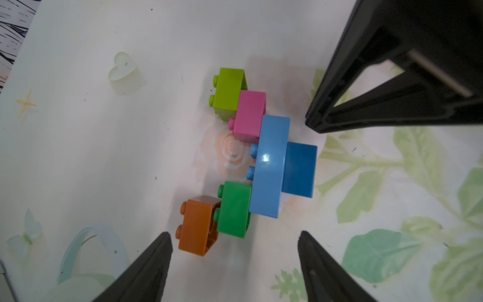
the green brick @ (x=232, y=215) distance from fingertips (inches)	1
